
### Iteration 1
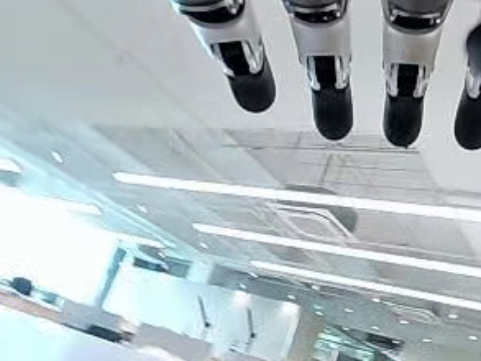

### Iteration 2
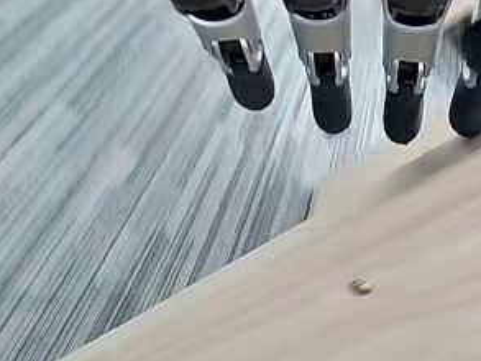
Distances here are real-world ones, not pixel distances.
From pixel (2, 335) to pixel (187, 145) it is 499 millimetres.
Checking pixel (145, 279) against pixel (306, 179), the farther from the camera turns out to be pixel (306, 179).
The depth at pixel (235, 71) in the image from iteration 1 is 177 millimetres.
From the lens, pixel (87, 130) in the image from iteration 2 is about 960 millimetres away.
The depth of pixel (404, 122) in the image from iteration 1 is 183 millimetres.
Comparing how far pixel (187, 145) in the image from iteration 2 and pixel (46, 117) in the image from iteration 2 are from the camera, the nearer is pixel (46, 117) in the image from iteration 2.
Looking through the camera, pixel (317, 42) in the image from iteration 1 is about 168 millimetres away.
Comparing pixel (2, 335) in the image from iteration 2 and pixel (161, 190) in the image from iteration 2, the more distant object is pixel (161, 190) in the image from iteration 2.
